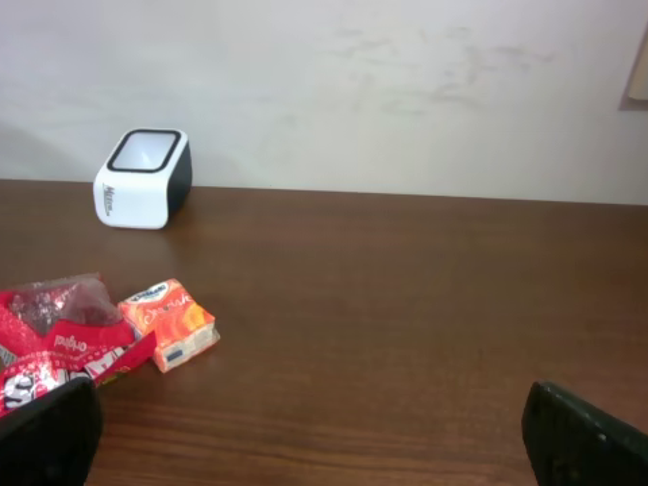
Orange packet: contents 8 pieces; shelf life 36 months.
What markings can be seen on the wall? The wall has faint grey smudges and scuff marks, mostly towards the upper right.
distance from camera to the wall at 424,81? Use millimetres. roughly 553mm
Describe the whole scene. A dark brown wooden surface stands against a pale wall, with a small white and black device near the back left. A crumpled red wrapper and an orange packet lie at the left, and most of the rest of the surface is empty. Two dark gripper fingers show at the bottom corners.
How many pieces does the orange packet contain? The orange packet contains 8 pieces.
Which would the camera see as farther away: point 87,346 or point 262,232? point 262,232
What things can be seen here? There is a white and black device, a red plastic wrapper, an orange packet, a brown wooden surface, a pale wall and two dark gripper fingers.
